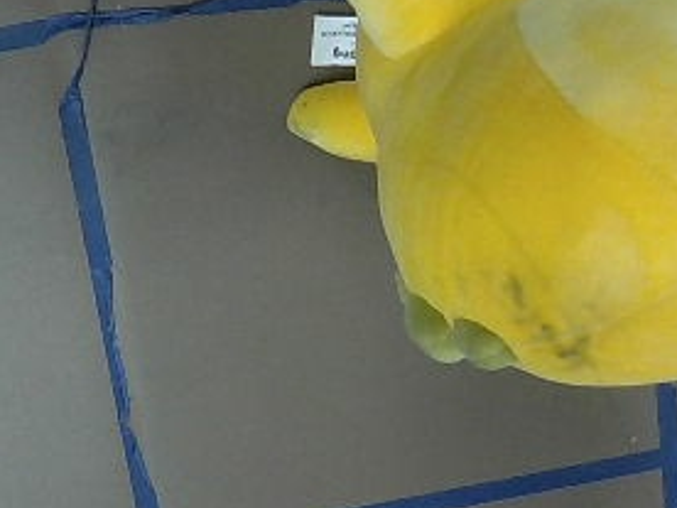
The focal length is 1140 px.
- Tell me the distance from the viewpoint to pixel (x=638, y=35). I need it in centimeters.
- Approximately 27.6 cm
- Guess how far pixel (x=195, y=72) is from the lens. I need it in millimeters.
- Approximately 457 mm
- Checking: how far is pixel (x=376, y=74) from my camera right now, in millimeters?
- Approximately 364 mm
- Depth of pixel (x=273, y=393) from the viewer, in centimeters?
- Approximately 49.9 cm
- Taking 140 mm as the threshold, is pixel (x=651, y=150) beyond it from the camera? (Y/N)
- Y
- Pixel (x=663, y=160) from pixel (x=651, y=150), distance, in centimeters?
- Approximately 0.3 cm
